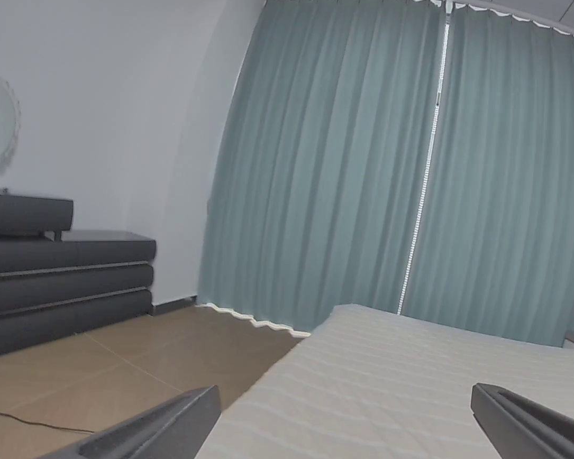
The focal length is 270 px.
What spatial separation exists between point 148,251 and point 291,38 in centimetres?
203.7

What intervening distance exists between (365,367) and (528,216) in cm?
159.8

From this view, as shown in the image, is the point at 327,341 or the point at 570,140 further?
the point at 570,140

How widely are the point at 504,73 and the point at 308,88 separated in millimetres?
1503

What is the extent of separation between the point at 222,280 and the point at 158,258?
556 mm

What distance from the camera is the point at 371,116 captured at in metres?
1.848

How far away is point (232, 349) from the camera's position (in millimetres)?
1654

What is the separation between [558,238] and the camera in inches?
51.23

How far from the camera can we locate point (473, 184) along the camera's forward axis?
156.0cm

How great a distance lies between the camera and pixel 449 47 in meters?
1.638

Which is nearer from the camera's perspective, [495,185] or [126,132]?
[495,185]

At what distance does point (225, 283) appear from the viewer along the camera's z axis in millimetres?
2259

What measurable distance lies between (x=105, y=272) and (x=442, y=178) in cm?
225.2

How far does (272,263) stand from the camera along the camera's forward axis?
209.9 centimetres

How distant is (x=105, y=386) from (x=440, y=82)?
2.658 meters

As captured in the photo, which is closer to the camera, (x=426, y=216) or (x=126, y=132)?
(x=426, y=216)

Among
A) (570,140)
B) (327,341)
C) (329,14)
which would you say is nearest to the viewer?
(327,341)

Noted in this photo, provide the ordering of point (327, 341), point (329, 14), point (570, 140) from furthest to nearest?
point (329, 14)
point (570, 140)
point (327, 341)

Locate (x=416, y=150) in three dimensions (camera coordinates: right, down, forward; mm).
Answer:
(860, -557, 1717)

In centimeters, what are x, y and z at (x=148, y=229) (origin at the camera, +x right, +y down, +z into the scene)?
(-101.6, -1.2, 195.9)

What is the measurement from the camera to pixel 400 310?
170.9cm

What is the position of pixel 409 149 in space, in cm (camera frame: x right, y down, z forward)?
(81.6, -56.8, 173.5)

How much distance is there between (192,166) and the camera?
2080 millimetres
